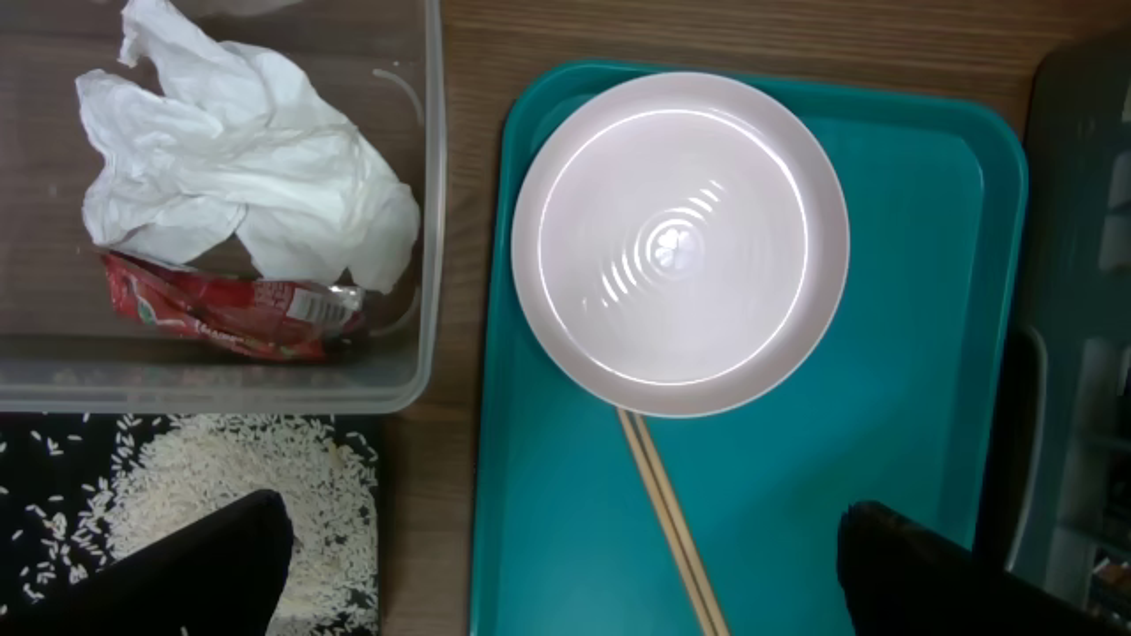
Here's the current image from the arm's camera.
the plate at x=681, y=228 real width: 18.6cm
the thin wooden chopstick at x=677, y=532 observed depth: 34.9cm
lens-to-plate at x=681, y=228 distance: 32.7cm
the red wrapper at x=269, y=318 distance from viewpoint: 30.3cm
